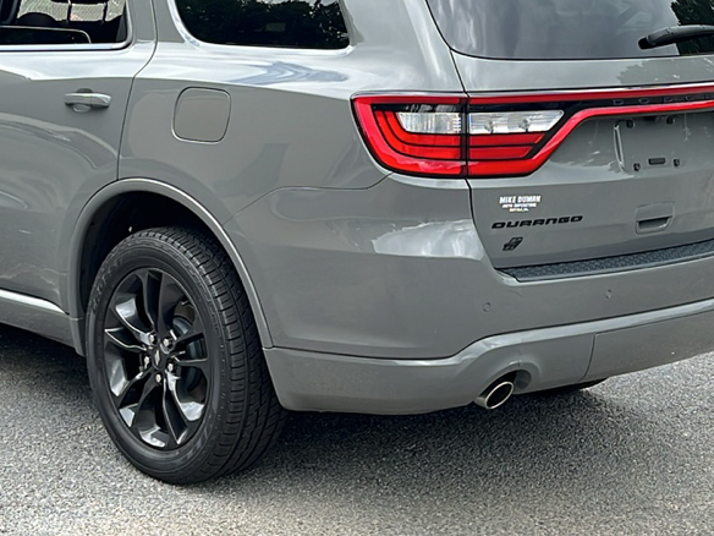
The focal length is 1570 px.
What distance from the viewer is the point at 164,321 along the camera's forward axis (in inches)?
181

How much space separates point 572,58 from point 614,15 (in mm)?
302

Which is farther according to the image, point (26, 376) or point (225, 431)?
point (26, 376)

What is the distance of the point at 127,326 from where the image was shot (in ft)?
15.4

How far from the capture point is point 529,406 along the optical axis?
5.57m

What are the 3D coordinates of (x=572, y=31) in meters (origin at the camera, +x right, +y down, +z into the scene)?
(0.59, -0.65, 4.33)

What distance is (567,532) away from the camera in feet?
14.3

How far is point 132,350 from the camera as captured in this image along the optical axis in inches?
185

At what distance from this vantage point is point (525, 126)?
13.5 feet

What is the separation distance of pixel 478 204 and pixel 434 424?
1.45 meters

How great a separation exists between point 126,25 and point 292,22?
68 centimetres

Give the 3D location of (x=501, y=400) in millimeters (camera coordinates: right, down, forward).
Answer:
(382, 349, 4185)

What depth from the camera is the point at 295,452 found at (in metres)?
4.97

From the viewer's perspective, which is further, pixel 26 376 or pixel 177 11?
pixel 26 376

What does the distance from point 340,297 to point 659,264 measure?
97 cm

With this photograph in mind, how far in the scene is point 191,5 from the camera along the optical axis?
4.62 meters

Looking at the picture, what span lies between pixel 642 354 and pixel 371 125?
1.07 m

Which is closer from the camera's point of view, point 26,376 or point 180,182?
point 180,182

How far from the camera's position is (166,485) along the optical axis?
4635 mm

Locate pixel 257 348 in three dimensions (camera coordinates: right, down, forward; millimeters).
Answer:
(-276, 221, 4369)

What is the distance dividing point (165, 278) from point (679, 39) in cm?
165
